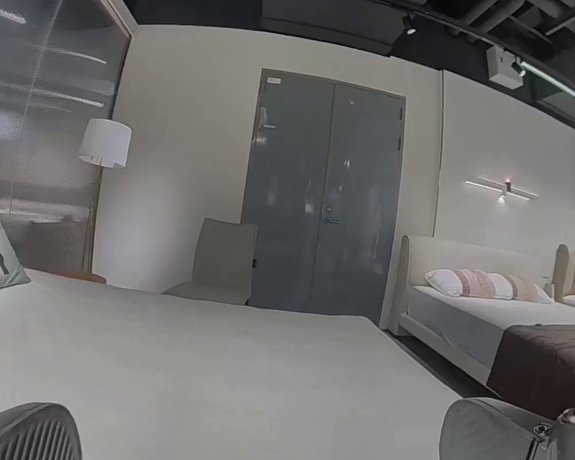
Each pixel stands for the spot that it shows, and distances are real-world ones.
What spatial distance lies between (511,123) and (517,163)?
0.48m

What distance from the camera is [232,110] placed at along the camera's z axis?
284.3 cm

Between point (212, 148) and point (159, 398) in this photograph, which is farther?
point (212, 148)

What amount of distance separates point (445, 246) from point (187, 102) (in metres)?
2.77

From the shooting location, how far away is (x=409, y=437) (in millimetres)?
495

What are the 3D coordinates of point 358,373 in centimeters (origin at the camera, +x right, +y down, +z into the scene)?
(18.8, 36.9, 78.4)

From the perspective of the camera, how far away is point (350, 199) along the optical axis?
2991 millimetres

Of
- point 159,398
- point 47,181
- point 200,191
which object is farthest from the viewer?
point 200,191

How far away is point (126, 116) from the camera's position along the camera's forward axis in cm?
271.8

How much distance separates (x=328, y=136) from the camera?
116.37 inches

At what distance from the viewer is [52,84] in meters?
1.72

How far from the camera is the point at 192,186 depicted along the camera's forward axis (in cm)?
279.8

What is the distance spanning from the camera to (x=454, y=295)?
2421 mm

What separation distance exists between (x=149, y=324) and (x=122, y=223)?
212.2 centimetres

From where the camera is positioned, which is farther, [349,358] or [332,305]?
[332,305]

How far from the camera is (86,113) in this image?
2.27 m

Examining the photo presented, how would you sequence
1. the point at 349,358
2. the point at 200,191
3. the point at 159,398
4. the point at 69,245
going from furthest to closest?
the point at 200,191 > the point at 69,245 > the point at 349,358 > the point at 159,398

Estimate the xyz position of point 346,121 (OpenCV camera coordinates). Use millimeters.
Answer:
(567, -1027, 2974)

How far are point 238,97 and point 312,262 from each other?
1673mm

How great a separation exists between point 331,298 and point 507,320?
1.66 m

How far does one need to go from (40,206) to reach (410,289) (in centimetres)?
306.0

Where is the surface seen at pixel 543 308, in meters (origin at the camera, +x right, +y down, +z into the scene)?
(2.132, 0.616, 2.121)

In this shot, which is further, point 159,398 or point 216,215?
point 216,215
